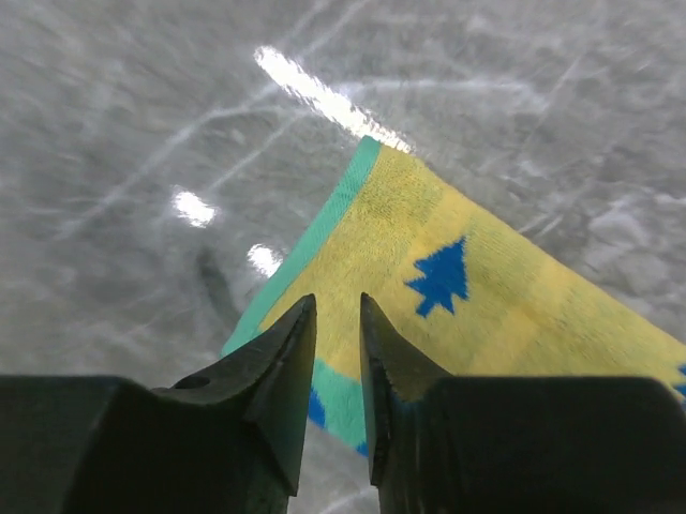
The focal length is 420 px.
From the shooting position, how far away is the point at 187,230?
0.700 feet

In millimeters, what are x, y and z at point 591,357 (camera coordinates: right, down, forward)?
(105, 45, 183)

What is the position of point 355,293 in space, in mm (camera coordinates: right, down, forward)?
(2, 18, 195)

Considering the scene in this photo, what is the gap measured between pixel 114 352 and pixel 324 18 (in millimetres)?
202

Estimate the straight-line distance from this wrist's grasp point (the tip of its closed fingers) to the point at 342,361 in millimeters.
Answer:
56

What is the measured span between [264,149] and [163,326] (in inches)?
4.17

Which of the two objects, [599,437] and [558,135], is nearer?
[599,437]

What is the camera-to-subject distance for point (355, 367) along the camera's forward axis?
19.5 cm

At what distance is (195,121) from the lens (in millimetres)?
208

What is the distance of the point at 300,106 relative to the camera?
0.201m

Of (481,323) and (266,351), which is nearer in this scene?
(266,351)

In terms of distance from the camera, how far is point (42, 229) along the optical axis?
224 millimetres

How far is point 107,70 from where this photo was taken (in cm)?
21.1

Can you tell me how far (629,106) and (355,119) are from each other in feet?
0.398

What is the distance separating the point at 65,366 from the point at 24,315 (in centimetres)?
3.7

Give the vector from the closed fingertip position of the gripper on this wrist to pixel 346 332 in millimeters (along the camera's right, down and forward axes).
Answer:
(3, 18, 46)

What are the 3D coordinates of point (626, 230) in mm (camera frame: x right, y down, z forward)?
(124, -11, 188)

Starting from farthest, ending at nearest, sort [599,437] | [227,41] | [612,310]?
[227,41] > [612,310] > [599,437]

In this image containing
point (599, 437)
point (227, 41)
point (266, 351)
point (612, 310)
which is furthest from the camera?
point (227, 41)

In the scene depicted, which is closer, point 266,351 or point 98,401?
point 98,401

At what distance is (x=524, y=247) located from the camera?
187mm

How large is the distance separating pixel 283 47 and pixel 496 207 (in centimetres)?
12.6

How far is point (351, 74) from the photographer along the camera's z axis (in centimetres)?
19.7

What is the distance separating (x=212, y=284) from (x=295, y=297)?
4.6cm

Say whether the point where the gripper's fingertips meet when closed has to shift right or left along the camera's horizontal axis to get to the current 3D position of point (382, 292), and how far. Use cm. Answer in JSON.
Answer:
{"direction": "right", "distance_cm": 1.9}

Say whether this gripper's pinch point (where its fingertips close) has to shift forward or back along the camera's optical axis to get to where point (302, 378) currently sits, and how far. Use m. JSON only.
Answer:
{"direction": "back", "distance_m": 0.044}

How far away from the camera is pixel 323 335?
196 mm
